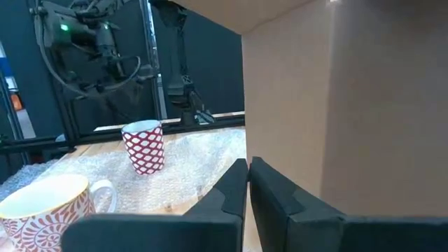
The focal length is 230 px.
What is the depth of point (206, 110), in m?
0.77
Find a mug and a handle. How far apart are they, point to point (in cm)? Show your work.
Mug: at (142, 133), depth: about 46.6 cm
Handle: at (103, 184), depth: about 30.3 cm
Difference in the image plane: about 6.4 cm
Depth difference = 46.6 - 30.3 = 16.3 cm
Distance = sqrt(difference in the image plane^2 + depth difference^2) = sqrt(6.4^2 + 16.3^2) = 17.5 cm
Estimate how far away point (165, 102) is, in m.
1.43
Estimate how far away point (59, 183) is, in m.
0.28
